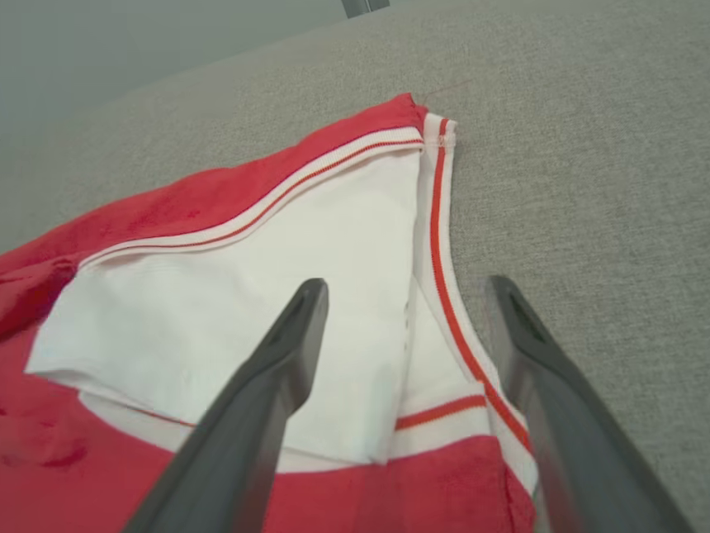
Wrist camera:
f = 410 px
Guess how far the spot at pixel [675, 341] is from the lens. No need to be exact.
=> ~0.12 metres
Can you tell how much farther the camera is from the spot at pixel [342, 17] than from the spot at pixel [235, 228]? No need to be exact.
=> ~0.40 metres
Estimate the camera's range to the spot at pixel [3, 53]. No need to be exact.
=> ~0.67 metres
